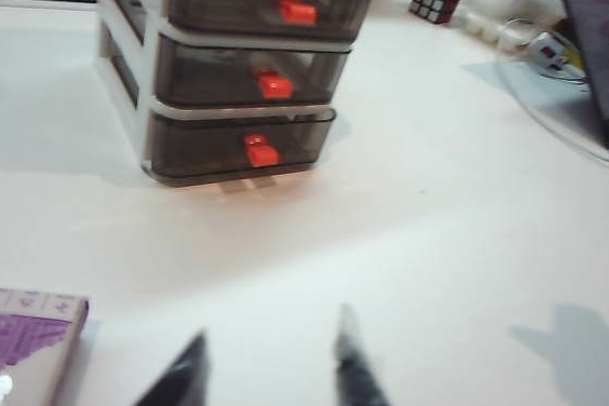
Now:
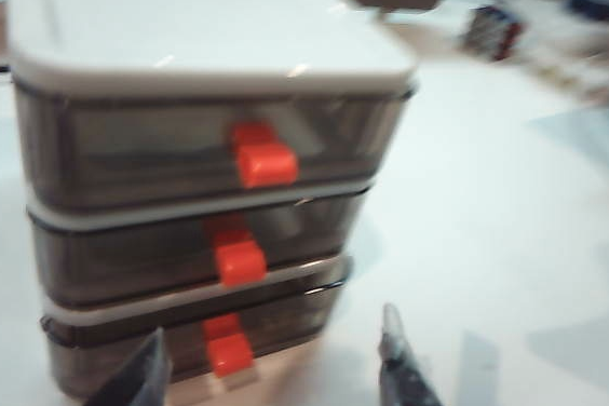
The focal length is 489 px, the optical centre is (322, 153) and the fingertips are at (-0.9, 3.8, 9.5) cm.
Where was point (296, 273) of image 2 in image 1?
[302, 111]
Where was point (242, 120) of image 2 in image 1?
out of view
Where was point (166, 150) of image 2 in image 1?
out of view
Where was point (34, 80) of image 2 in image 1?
out of view
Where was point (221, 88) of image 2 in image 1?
out of view
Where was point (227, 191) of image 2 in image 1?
[270, 35]
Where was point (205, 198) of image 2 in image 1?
[258, 38]
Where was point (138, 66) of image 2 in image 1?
out of view
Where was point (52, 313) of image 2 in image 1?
[158, 110]
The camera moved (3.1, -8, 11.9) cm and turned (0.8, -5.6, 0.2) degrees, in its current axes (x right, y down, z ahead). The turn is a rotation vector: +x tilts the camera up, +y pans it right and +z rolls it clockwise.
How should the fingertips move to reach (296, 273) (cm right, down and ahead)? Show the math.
In image 1: (302, 111)
Lens distortion: small
Corrected for the turn = (302, 111) rotated by (-0.8, 5.6, -0.2) degrees = (350, 118)
Shift in y = 118 − 273 = -155 px
Pixels from centre = 118 − 153 = -35 px
Depth = (focal length × move down − pixels from centre × move ahead) / shift = (489 × (-8) − (-35) × 11.9) / (-155) = (-3912 − (-416.5)) / (-155) = -3495.5 / (-155) = 22.6 cm
Right of the camera = (x − centre x) × depth / focal length = (296 − 322) × 22.6 / 489 = -1.2 cm
Down from the camera = (y − centre y) × depth / focal length = (273 − 153) × 22.6 / 489 = 5.5 cm
Offset = (right, down, depth) − fingertips = (-1.2, 5.5, 22.6) − (-0.9, 3.8, 9.5) = (-0.3, 1.7, 13.1) cm
If I closed now, would that point be between the fingertips? no
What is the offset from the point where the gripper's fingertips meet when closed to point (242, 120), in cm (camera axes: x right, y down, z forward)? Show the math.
In image 1: out of view, so can't triangulate
Depth ≈ 16.3 cm
Right of the camera = (x − centre x) × depth / focal length = (242 − 322) × 16.3 / 489 = -2.7 cm
Down from the camera = (y − centre y) × depth / focal length = (120 − 153) × 16.3 / 489 = -1.1 cm
Offset = (right, down, depth) − fingertips = (-2.7, -1.1, 16.3) − (-0.9, 3.8, 9.5) = (-1.8, -4.9, 6.8) cm
If I closed now, would that point be between the fingertips? no
